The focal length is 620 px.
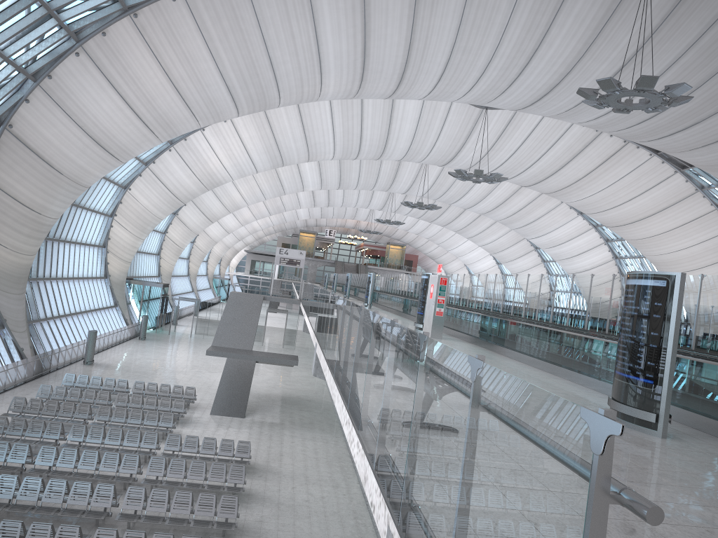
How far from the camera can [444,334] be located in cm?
2001

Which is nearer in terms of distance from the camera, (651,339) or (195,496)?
(651,339)

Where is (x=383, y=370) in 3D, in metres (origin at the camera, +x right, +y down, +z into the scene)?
(0.18, 0.73, 4.45)

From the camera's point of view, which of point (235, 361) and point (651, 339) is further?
point (235, 361)

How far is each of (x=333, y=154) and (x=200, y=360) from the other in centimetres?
1914

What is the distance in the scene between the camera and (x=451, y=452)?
258 cm

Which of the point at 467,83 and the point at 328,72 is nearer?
the point at 328,72

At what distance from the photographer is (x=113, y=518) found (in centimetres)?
1465

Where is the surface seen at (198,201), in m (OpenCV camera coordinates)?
(-16.04, -6.74, 61.98)

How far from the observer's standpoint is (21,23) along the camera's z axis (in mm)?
20533

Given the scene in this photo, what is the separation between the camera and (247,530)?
49.1 feet

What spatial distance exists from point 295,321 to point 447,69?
2837cm

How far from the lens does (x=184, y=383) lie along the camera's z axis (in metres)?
31.8

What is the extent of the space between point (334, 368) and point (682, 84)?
18.8 metres

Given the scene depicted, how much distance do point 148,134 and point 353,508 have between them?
2002cm

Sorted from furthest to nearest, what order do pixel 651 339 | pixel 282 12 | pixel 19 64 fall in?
1. pixel 282 12
2. pixel 19 64
3. pixel 651 339

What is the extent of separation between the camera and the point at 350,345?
6.72m

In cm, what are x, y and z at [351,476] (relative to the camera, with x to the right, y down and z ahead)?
(-24, 674, 2017)

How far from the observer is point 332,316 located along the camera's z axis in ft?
32.4

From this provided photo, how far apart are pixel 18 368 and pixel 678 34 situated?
103 feet

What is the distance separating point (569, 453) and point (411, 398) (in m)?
1.89

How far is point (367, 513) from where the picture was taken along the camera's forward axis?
1714 cm

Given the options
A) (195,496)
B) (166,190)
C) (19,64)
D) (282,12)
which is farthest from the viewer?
(166,190)
